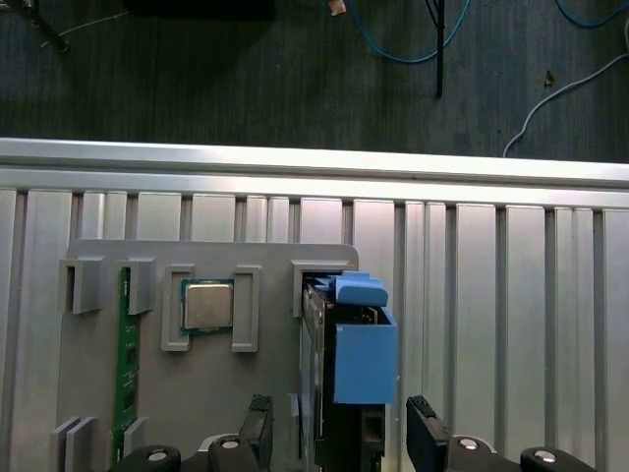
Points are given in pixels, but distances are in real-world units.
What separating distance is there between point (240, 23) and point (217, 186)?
1.036 m

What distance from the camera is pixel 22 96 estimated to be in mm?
1091

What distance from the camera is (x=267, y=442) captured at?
0.119 meters

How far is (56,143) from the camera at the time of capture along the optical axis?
280 millimetres

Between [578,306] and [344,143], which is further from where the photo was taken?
[344,143]

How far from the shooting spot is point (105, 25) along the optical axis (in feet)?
3.637

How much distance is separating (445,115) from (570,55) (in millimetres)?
450

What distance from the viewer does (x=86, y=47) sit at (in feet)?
3.623

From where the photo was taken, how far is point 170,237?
28.0 cm

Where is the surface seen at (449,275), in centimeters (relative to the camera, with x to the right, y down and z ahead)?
(10.3, 2.7, 29.7)

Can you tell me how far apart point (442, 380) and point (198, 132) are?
3.305 feet

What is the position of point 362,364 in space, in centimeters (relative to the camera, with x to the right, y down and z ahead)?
(1.6, 4.1, 12.8)

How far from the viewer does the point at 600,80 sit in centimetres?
118.6

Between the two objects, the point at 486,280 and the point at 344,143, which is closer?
the point at 486,280

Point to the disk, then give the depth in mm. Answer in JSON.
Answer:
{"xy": [349, 365], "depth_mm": 128}

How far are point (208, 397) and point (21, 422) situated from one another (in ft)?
0.431

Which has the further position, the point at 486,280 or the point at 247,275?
the point at 486,280

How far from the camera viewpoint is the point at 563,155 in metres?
1.166
